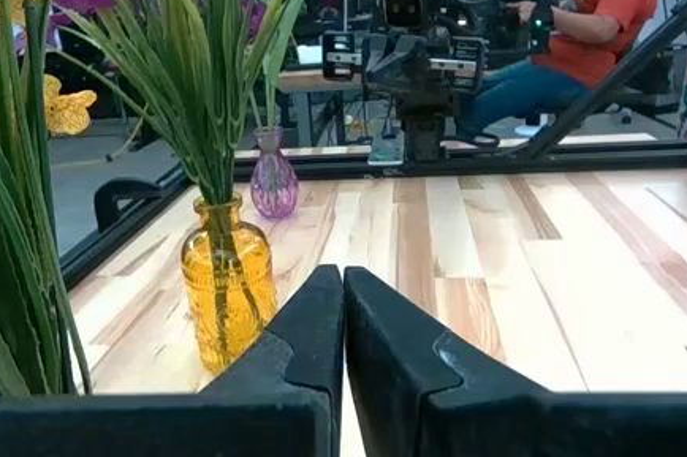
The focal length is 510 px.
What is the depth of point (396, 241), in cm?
56.0
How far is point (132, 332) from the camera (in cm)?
43.9
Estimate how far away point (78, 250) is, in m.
0.581
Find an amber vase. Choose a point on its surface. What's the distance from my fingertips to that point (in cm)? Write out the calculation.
Where the fingertips would meet: at (340, 292), depth ≈ 11.0 cm
Amber vase: at (227, 250), depth ≈ 35.1 cm
Forward = object depth − fingertip depth = 35.1 − 11.0 = 24.1 cm
Right of the fingertips ≈ -5.5 cm
Down from the fingertips ≈ 1.4 cm
Distance = √(forward² + right² + down²) = √(24.1² + (-5.5)² + 1.4²) = 24.8 cm
